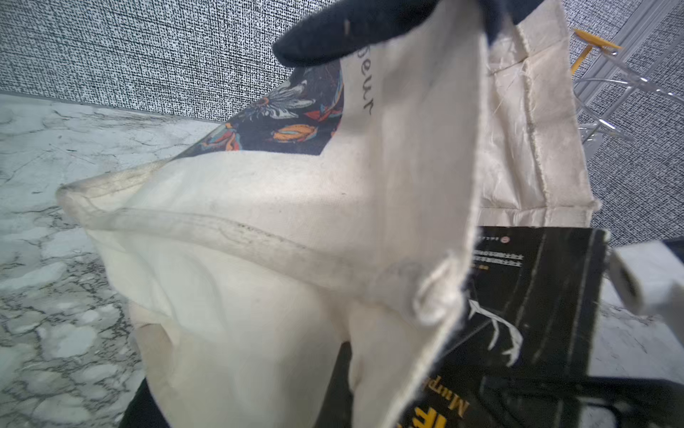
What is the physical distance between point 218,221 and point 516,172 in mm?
170

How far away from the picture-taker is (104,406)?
0.157 metres

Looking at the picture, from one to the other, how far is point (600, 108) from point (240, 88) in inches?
30.80

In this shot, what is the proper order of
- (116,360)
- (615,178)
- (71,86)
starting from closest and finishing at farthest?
1. (116,360)
2. (71,86)
3. (615,178)

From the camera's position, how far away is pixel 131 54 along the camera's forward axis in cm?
35.8

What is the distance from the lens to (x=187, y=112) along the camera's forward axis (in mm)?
419

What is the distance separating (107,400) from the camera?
15.9cm

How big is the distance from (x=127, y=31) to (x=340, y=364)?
50.7 centimetres

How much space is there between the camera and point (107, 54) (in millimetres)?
351

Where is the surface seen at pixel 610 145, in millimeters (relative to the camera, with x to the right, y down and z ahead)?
(593, -153, 539)

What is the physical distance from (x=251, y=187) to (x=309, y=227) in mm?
28

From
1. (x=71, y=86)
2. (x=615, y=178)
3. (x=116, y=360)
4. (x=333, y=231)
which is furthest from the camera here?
(x=615, y=178)

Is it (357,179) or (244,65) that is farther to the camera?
(244,65)

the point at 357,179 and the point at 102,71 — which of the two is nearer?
the point at 357,179

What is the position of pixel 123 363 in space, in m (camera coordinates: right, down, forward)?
(-0.164, 0.100, 0.173)

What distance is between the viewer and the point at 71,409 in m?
0.152

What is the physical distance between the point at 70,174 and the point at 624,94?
97.0 centimetres

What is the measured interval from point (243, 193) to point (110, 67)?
1.527ft

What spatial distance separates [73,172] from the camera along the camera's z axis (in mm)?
270

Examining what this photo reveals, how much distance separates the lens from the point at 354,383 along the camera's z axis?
0.061 m

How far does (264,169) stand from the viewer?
0.094 meters

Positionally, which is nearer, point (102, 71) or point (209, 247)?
point (209, 247)

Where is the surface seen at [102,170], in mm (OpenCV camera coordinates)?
(-292, -53, 282)
